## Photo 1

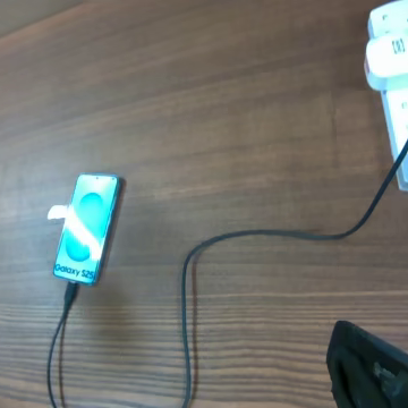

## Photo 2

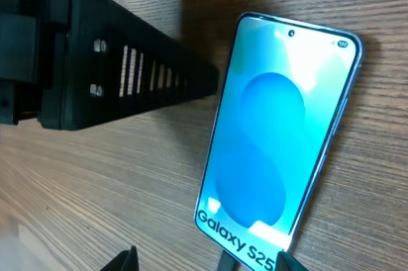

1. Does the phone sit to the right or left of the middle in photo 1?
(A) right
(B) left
(B) left
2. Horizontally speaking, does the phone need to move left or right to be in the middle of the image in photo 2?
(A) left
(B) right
(A) left
